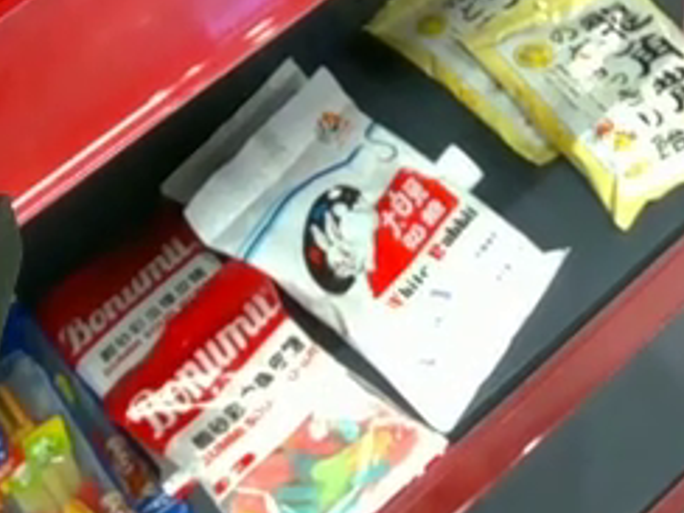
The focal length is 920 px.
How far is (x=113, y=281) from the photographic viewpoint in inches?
24.24

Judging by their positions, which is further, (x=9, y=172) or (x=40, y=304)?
(x=40, y=304)

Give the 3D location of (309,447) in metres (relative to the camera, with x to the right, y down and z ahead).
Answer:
(-0.019, 0.111, 0.529)

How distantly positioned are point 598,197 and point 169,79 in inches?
18.04

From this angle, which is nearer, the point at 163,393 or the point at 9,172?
the point at 9,172

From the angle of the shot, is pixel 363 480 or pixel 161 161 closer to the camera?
pixel 363 480

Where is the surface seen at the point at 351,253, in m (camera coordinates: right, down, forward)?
(0.006, 0.000, 0.565)

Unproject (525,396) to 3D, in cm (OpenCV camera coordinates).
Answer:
(11.1, 8.6, 56.2)

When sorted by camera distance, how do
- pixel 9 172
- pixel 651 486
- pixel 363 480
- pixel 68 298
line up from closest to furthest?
pixel 9 172
pixel 363 480
pixel 68 298
pixel 651 486

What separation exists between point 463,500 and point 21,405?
278 millimetres

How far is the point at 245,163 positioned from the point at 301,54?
0.432ft

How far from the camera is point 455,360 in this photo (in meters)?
0.55

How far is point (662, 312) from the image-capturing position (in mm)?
602

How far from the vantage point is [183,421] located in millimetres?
530

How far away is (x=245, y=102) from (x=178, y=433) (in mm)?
249

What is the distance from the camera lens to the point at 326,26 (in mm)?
692

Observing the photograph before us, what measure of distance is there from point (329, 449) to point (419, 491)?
0.06m

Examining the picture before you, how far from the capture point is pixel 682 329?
96.4 centimetres

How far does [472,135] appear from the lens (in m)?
0.65

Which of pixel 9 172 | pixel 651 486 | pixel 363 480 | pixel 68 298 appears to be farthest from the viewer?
pixel 651 486

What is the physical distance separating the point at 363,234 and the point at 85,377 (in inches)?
7.88

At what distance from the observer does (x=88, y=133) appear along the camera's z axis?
188 mm

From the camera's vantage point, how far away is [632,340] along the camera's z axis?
0.59 meters
